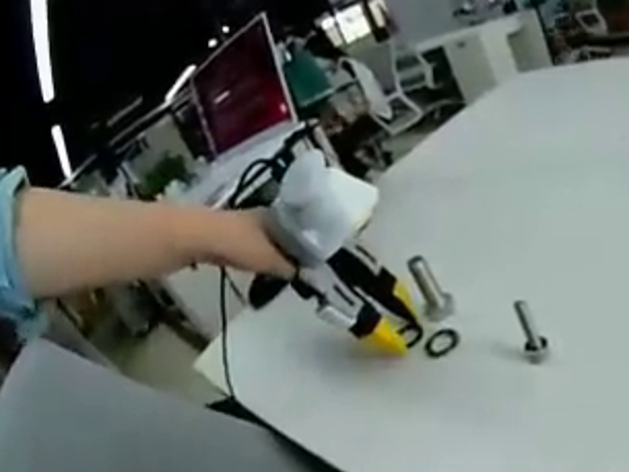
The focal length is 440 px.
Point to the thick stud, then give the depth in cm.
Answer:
[429, 285], 41.4 cm

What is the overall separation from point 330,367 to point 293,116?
1.716 ft

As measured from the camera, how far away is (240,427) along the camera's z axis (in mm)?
410

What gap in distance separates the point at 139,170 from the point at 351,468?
535.8 centimetres

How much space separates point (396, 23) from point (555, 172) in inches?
214.59

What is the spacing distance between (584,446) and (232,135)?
3.108ft

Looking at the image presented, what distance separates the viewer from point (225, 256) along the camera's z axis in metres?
0.373

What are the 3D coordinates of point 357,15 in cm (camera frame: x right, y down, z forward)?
(35.0, -295.2, 535.3)

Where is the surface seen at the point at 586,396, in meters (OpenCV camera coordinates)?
(0.184, 0.112, 0.244)

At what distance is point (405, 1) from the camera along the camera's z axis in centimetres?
503.6

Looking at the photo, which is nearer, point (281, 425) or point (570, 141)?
point (281, 425)

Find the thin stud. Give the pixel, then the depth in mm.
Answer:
(533, 328), 289 mm

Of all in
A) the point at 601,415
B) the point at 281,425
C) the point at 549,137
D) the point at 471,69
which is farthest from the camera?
the point at 471,69

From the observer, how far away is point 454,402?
31.6 centimetres

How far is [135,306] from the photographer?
12.809 ft

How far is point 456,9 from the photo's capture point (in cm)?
465.1

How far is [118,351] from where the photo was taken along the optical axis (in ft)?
13.372

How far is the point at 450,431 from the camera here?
0.295 m
